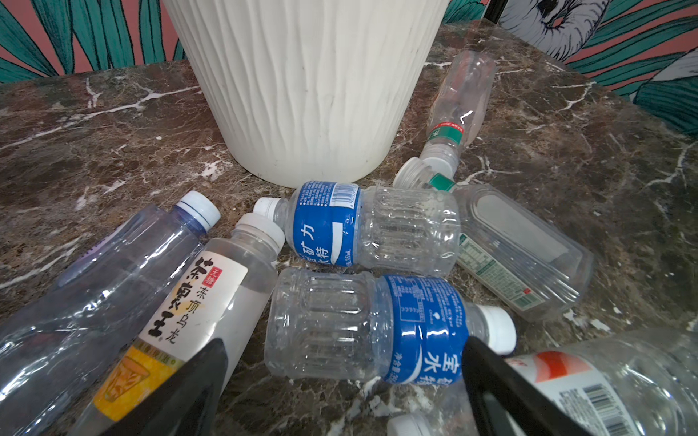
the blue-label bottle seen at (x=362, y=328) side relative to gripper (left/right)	right
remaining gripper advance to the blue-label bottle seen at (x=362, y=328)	4 centimeters
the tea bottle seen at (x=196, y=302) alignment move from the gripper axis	left 8 centimeters, down 2 centimeters
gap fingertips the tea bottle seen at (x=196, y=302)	10 centimeters
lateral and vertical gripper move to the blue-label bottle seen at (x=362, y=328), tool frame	right 1 centimeter and down 3 centimeters
